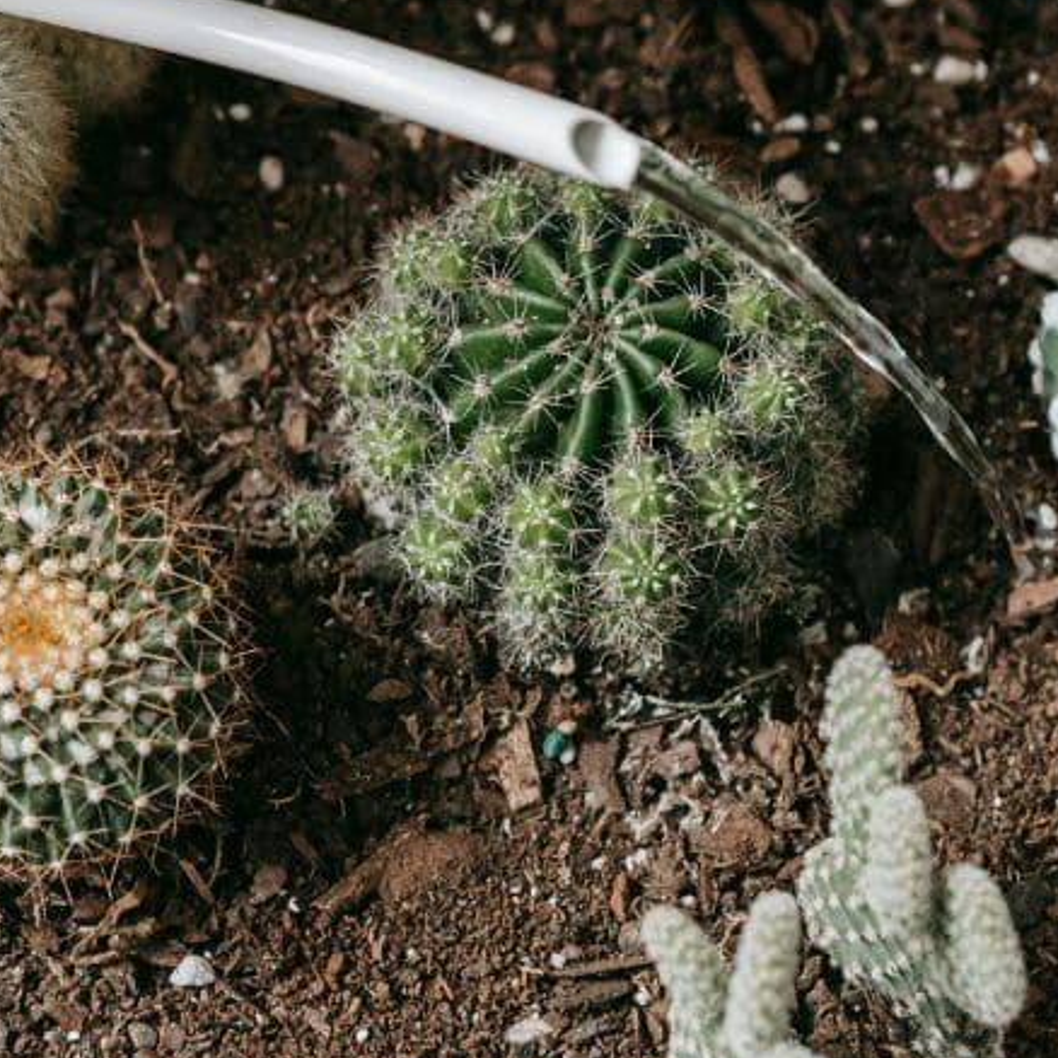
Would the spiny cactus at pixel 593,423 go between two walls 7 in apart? Yes
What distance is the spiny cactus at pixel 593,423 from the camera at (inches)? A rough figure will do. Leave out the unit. 25
